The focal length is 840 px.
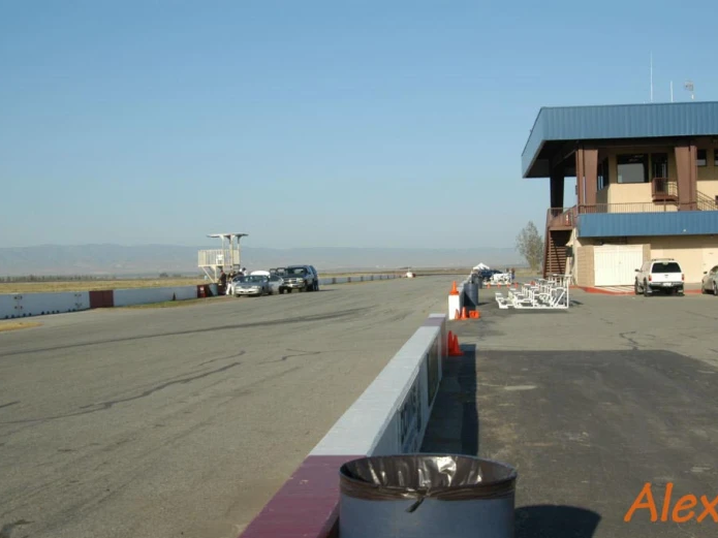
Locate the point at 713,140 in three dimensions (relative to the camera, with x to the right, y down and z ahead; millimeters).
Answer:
(21409, -7740, 50338)

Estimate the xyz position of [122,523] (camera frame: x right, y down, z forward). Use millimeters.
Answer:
(-1607, 1727, 5740)

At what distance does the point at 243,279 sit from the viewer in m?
49.4

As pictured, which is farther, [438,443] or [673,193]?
[673,193]

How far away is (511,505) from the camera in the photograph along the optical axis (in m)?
3.48

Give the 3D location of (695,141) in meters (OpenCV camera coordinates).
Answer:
(20.21, -7.63, 50.02)

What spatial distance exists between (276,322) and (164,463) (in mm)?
17699

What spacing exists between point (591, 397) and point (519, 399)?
92 centimetres

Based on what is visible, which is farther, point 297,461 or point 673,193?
point 673,193

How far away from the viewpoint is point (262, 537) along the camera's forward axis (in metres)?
3.42

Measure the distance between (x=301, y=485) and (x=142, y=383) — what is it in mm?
8775

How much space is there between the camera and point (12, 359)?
16.4m

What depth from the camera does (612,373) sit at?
41.8 feet

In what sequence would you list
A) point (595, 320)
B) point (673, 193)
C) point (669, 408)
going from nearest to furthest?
point (669, 408)
point (595, 320)
point (673, 193)

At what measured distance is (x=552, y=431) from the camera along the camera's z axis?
859 centimetres

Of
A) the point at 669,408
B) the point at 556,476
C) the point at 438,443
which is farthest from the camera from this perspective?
the point at 669,408

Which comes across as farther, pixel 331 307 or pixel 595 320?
pixel 331 307

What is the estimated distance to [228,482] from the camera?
6.76 m

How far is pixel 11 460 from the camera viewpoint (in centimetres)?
774

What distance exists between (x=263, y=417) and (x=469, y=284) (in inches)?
823

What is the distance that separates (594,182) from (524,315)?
1017 inches

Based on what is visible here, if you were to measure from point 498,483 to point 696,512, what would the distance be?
3.18m

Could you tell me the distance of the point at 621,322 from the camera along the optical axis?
22816mm
